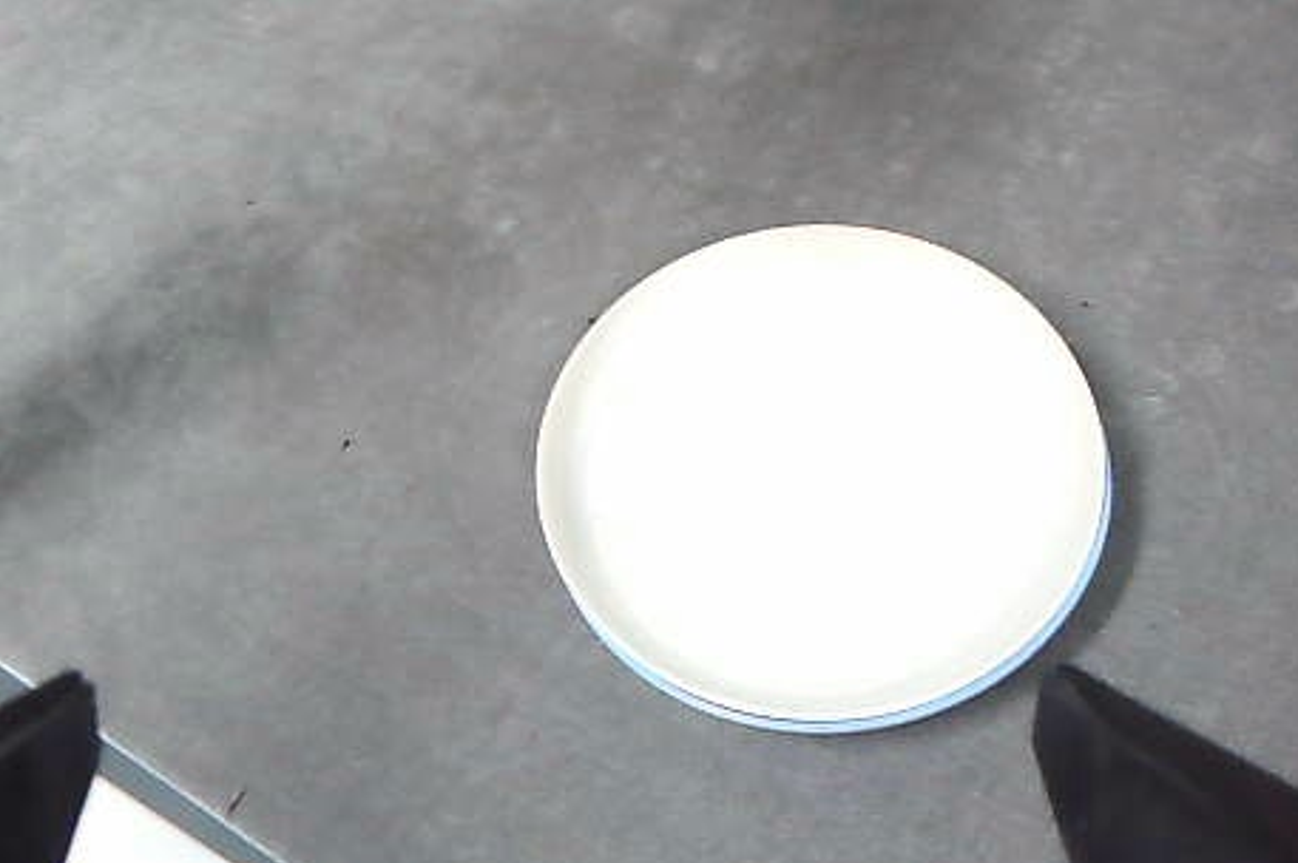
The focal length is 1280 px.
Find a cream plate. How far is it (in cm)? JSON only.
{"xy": [822, 475], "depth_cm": 48.8}
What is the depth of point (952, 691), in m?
0.417
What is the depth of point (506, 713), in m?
0.471
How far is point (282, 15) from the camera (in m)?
0.751
